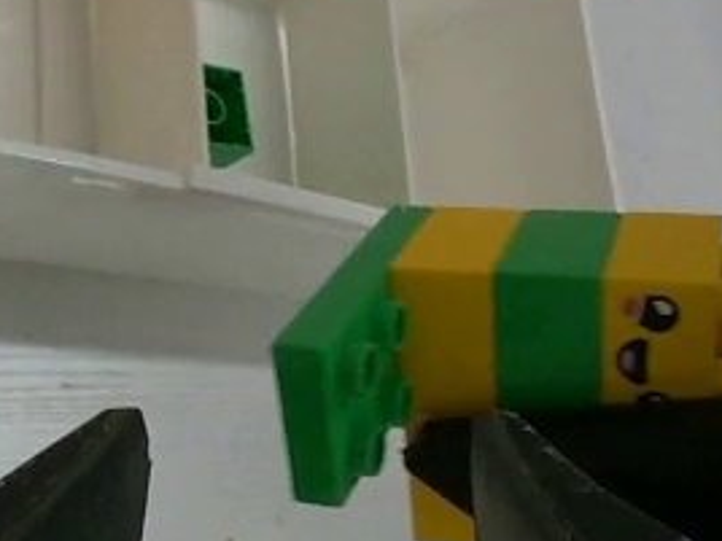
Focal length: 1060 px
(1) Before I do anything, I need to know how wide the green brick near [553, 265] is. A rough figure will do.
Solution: ~2 centimetres.
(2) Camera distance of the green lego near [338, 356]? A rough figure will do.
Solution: ~17 centimetres.
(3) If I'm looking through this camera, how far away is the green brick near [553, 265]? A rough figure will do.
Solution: ~19 centimetres.
